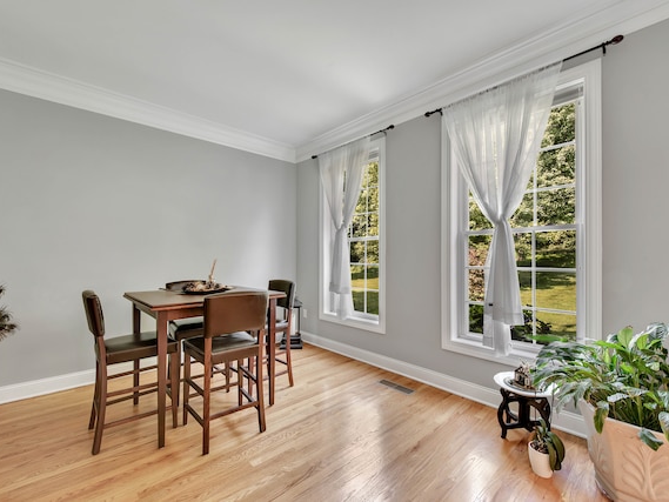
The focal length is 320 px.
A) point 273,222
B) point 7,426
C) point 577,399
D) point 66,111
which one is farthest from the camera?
point 273,222

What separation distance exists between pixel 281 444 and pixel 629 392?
191 cm

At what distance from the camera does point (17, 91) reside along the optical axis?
9.02ft

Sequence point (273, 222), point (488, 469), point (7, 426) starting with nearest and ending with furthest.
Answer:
point (488, 469)
point (7, 426)
point (273, 222)

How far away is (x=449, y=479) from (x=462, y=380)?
1.11 meters

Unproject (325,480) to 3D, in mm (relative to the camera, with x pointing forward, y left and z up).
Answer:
(1755, 49, -1257)

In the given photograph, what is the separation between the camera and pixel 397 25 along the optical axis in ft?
7.06

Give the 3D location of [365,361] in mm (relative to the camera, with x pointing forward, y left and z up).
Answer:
(3589, -348, -1242)

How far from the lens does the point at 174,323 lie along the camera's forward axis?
8.60 feet

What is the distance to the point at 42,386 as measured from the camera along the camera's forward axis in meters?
2.82

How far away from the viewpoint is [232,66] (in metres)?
2.65

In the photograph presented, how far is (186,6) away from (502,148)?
2.40m

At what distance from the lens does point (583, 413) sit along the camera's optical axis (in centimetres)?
169

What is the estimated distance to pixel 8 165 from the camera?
2.71 metres

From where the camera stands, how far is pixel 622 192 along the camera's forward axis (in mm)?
1964

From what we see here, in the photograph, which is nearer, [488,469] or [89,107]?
[488,469]

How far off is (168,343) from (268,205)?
96.0 inches

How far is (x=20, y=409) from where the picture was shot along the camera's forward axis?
2563 millimetres

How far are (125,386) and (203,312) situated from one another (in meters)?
1.73

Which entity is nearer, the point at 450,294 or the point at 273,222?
the point at 450,294

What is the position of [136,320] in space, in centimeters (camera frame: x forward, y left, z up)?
(262, 159, -56)

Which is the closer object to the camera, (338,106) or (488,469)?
(488,469)

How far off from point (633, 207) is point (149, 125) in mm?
4183
